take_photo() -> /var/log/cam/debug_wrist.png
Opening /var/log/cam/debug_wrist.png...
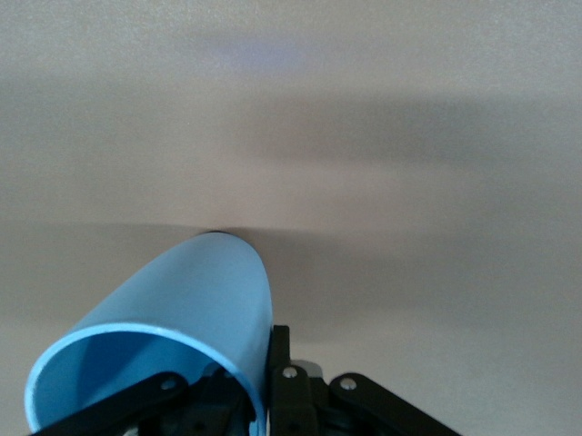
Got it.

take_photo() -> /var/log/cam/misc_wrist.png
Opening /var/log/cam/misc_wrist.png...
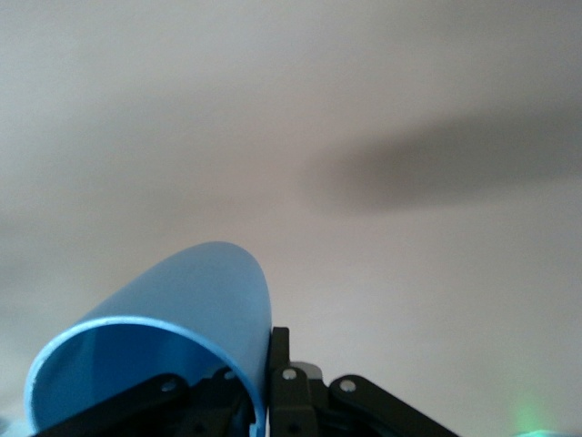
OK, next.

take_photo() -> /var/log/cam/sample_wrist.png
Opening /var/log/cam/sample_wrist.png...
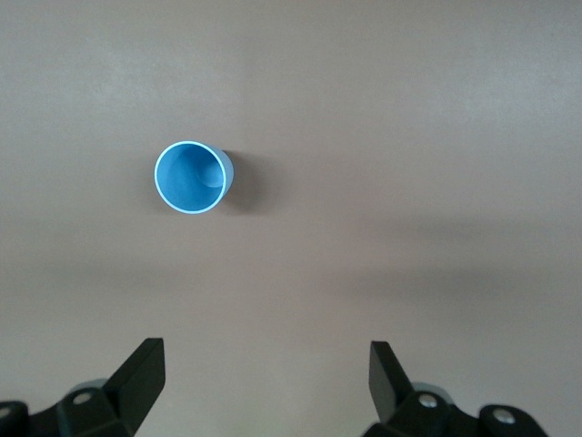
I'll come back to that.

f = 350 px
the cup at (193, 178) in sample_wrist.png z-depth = 0.473 m
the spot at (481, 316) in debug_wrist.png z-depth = 0.228 m
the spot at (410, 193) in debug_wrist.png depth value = 0.193 m
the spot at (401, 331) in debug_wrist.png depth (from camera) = 0.232 m
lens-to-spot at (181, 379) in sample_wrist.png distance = 0.555 m
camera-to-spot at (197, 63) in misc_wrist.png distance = 0.312 m
